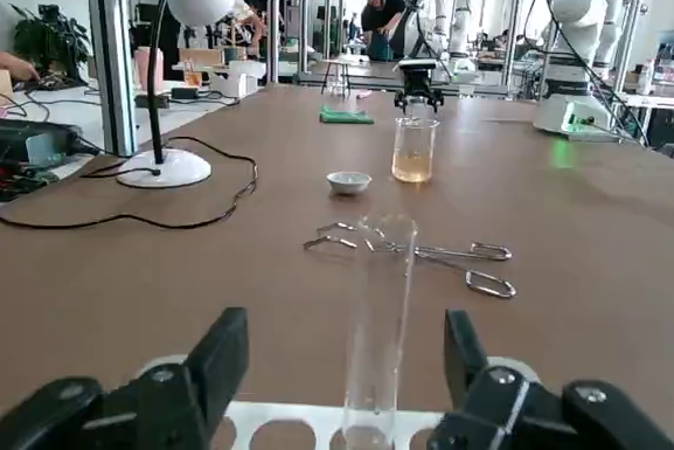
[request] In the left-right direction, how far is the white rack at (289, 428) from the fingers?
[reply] 2.3 centimetres left.
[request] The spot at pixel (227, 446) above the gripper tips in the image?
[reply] No.
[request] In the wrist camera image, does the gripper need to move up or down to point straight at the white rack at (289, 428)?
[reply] Down.
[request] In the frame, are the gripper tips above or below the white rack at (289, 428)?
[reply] Above.
